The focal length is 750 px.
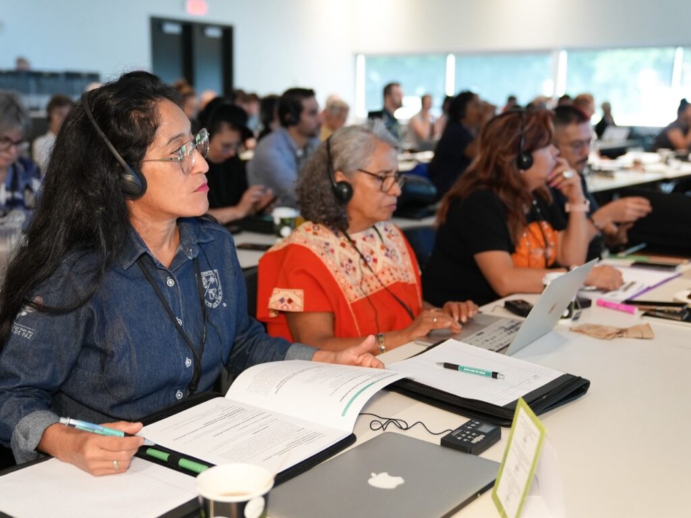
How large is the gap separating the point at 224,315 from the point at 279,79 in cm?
1134

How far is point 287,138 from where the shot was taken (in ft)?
16.2

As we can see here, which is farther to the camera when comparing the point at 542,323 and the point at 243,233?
the point at 243,233

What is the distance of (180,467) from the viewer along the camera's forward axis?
1.16 metres

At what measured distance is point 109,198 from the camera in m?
1.47

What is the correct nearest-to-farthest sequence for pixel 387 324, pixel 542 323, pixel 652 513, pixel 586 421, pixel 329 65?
pixel 652 513
pixel 586 421
pixel 542 323
pixel 387 324
pixel 329 65

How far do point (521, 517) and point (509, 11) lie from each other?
12.2 m

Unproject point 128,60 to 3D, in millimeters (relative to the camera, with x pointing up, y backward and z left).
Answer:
(2651, -10008, 2894)

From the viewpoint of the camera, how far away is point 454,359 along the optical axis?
167cm

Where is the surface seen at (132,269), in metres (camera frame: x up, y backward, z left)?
(-0.02, -1.50, 0.43)

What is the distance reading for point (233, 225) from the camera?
11.7ft

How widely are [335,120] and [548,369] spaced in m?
5.81

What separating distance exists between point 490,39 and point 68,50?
21.9 feet

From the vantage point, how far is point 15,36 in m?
8.95

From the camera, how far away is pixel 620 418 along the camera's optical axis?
1434 mm

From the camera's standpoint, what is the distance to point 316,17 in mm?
13117

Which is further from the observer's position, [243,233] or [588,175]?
[588,175]

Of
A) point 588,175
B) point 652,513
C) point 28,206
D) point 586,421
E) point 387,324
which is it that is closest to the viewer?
point 652,513

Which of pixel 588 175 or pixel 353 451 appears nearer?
pixel 353 451

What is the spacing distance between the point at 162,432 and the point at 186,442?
65 mm

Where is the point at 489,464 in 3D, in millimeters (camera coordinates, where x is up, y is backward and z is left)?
(-328, -1198, -230)

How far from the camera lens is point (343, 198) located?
223 centimetres

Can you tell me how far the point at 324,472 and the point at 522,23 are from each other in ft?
39.4
